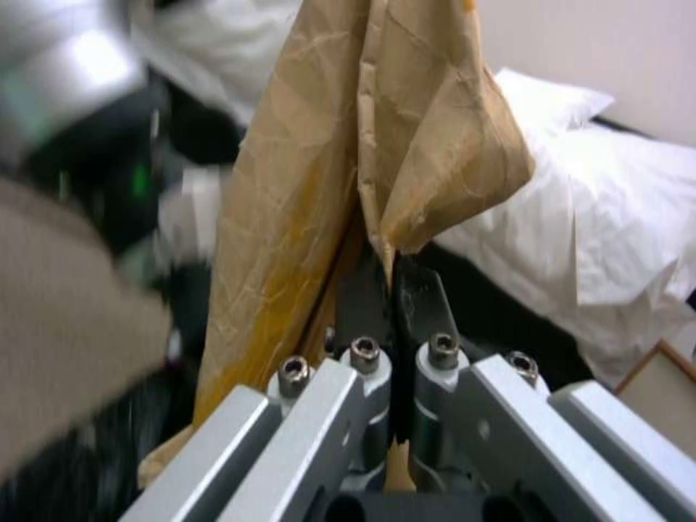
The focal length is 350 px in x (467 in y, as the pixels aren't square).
The photo places the point at [505, 309] at a depth of 81.2 cm.
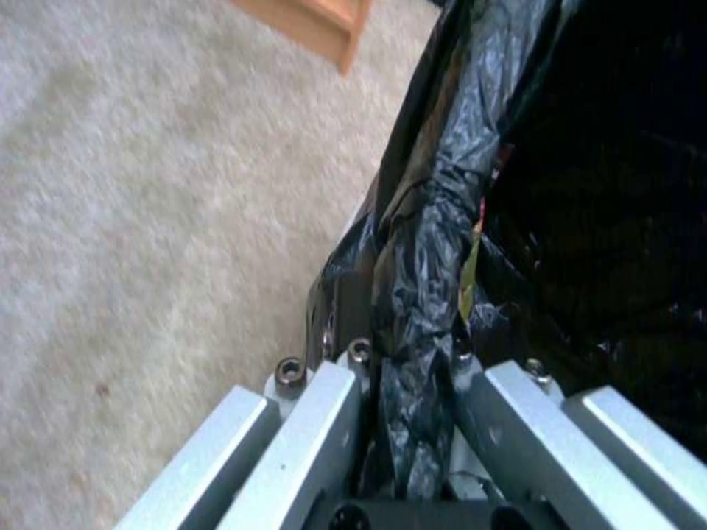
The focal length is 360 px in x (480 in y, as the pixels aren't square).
The photo places the point at [307, 53] at a depth of 55.9 cm.
